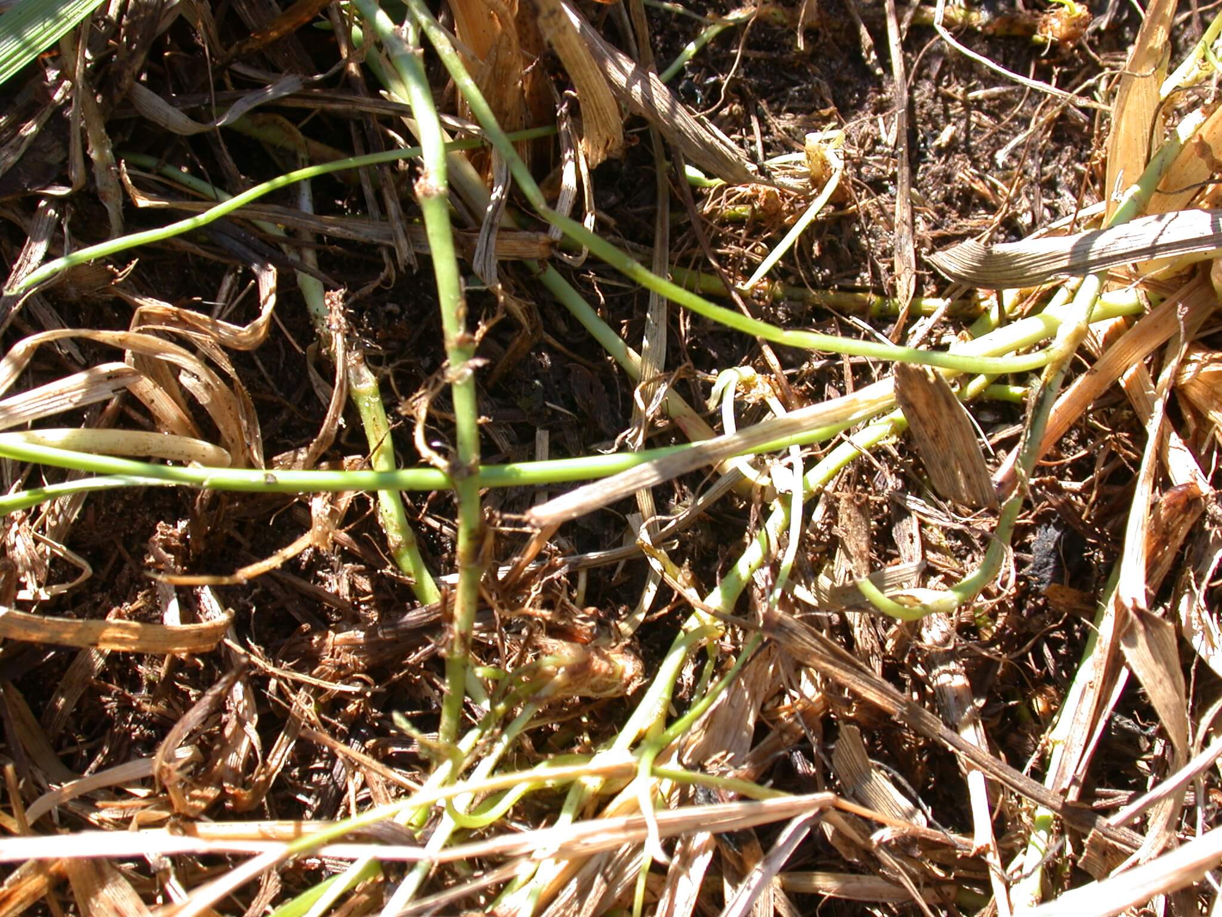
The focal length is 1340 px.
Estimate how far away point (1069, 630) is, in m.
0.215
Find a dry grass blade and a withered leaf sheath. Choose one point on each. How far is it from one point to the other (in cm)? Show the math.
Dry grass blade: at (922, 719), depth ≈ 19.7 cm
Withered leaf sheath: at (944, 437), depth ≈ 19.1 cm
Gap in the image plane ≈ 4.2 cm
Depth gap = 19.7 - 19.1 = 0.6 cm
Straight-line distance = sqrt(gap in the image plane^2 + depth gap^2) = sqrt(4.2^2 + 0.6^2) = 4.2 cm
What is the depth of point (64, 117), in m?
0.207
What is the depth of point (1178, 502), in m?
0.206
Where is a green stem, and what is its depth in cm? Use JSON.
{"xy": [386, 464], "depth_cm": 20.1}
